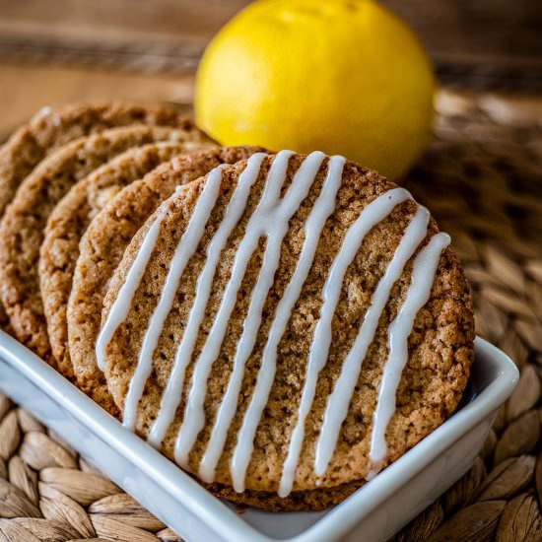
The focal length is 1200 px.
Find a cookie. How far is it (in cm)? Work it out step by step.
Pixel: (286, 329)
Edge pixels: (100, 365), (469, 294)
Span in pixels = √((469 − 100)² + (365 − 294)²) = 376 px
Actual span ≈ 8.3 cm
Distance = focal length × actual span / span in pixels = 1200 × 8.3 / 376 = 26.5 cm
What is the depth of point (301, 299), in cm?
26.7
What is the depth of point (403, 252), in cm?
26.6
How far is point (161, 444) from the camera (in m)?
0.256
